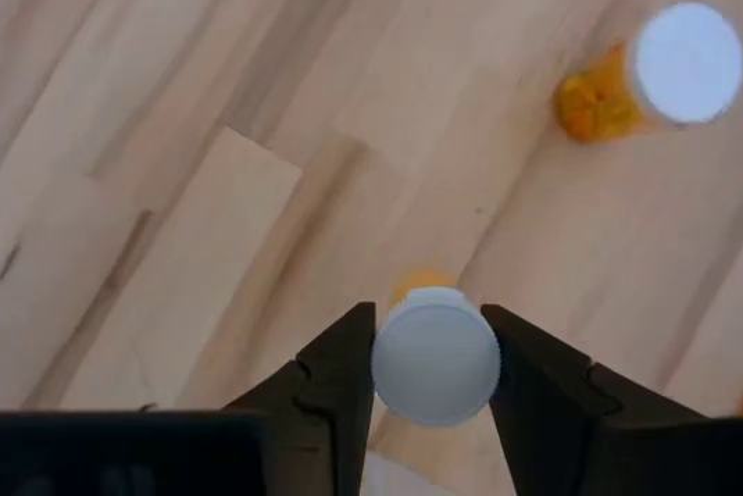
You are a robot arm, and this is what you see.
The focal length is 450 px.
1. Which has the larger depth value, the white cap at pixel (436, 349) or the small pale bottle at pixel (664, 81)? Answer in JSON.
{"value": "small pale bottle"}
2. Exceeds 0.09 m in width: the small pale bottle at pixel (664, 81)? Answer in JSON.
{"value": false}
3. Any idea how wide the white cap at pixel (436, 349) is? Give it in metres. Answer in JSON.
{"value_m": 0.026}
